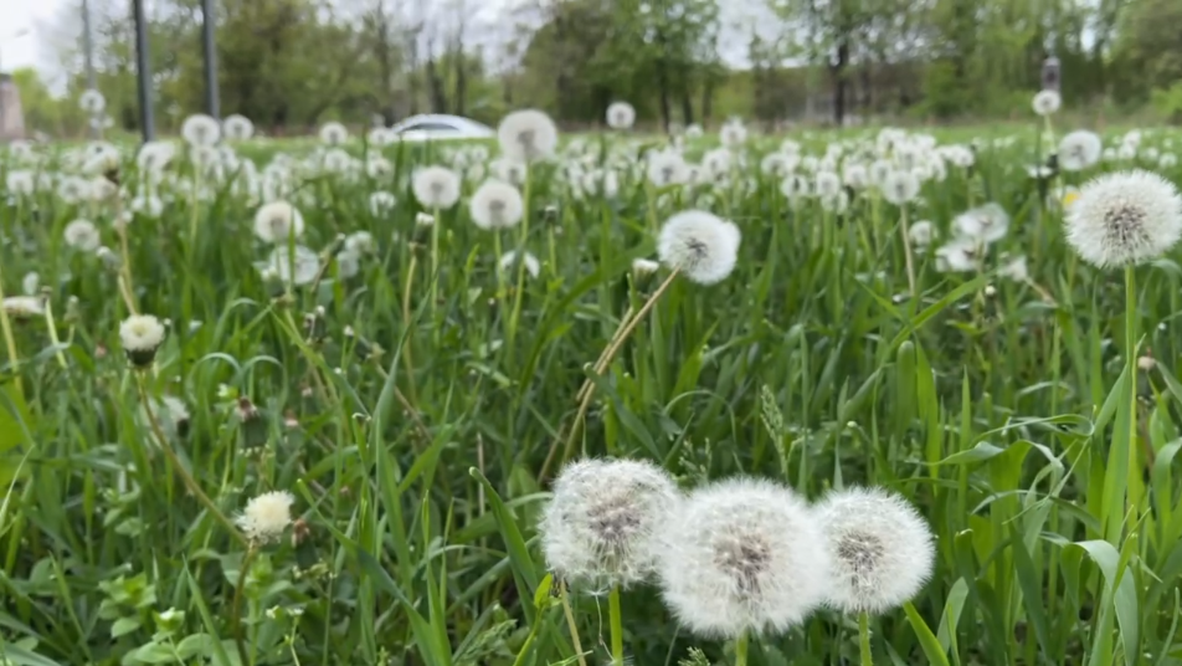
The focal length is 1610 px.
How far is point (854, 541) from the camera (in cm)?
52.9
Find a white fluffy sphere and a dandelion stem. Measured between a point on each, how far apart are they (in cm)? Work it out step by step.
White fluffy sphere: at (743, 559), depth: about 51.3 cm
Dandelion stem: at (610, 357), depth: about 75.0 cm
Offset across the image: about 7.3 cm
Depth offset = 75.0 - 51.3 = 23.7 cm
Straight-line distance = sqrt(offset across the image^2 + depth offset^2) = sqrt(7.3^2 + 23.7^2) = 24.8 cm
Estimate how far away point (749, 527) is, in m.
0.519
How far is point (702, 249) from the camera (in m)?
0.783
